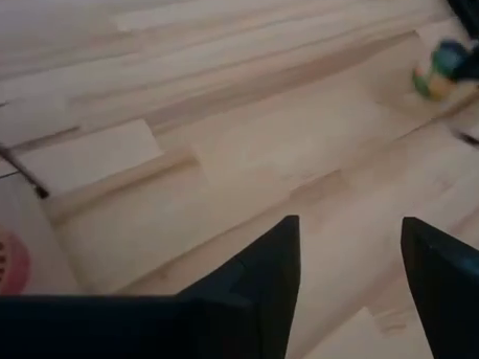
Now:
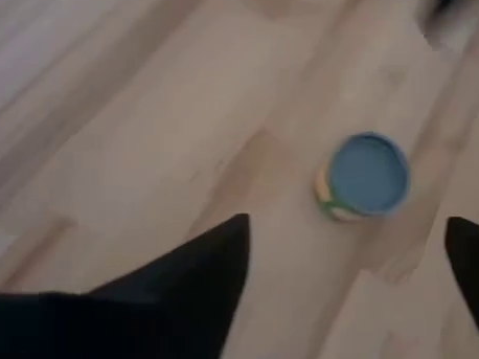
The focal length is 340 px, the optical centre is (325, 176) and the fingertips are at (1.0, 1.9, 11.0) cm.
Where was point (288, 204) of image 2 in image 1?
[335, 233]
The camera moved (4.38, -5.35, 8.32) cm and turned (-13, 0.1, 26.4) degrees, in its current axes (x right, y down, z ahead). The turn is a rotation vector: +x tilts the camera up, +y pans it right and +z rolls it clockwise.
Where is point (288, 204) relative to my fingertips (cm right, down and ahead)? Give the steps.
Match in image 1: (335, 233)
Lens distortion: small
With the camera's turn undone = (335, 233) rotated by (13, -0.1, -26.4) degrees = (341, 148)
Shift in y = 148 − 204 = -56 px
Pixels from centre = 148 − 176 = -28 px
Depth = (focal length × move down − pixels from centre × move ahead) ÷ shift = (340 × (-5.35) − (-28) × 8.32) ÷ (-56) = (-1819 − (-232.96)) ÷ (-56) = -1586.04 ÷ (-56) = 28.3 cm
Right of the camera = (x − centre x) × depth ÷ focal length = (288 − 325) × 28.3 ÷ 340 = -3.1 cm
Down from the camera = (y − centre y) × depth ÷ focal length = (204 − 176) × 28.3 ÷ 340 = 2.3 cm
Offset = (right, down, depth) − fingertips = (-3.1, 2.3, 28.3) − (1.0, 1.9, 11.0) = (-4.1, 0.4, 17.3) cm
Would closing now pinch that exact spot? no
